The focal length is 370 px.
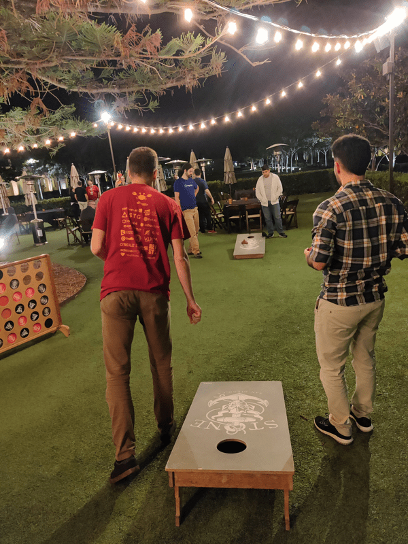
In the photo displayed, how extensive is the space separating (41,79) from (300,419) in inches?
283

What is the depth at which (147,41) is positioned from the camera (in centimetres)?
547

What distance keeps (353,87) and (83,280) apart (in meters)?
13.1

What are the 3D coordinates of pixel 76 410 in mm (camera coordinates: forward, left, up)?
(3203, 1099, -1193)

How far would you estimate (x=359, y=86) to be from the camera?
47.4 ft

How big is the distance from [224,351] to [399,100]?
1345 centimetres

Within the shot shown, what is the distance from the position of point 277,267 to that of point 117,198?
5272 millimetres

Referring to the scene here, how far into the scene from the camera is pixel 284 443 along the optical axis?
2.15 meters

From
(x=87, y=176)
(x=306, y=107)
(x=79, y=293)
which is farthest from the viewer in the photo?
(x=87, y=176)

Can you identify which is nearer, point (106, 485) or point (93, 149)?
point (106, 485)

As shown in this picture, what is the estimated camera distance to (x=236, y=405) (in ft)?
8.61

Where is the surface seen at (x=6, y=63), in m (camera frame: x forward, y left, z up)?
(5.68, 3.02, 3.19)

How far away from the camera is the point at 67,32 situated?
5.07 metres

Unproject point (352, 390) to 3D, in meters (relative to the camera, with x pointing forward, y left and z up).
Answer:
(3.11, -1.24, -0.99)

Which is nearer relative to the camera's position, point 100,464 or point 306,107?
point 100,464

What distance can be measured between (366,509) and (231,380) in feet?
5.17

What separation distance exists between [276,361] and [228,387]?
942 millimetres

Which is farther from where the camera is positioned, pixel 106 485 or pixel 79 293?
pixel 79 293

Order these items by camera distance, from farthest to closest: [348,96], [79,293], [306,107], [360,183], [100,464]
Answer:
1. [306,107]
2. [348,96]
3. [79,293]
4. [100,464]
5. [360,183]

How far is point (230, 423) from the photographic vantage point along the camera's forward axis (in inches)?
95.1

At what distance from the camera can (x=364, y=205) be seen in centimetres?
209

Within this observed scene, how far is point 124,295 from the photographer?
2.26 meters

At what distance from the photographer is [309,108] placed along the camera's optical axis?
1491 inches
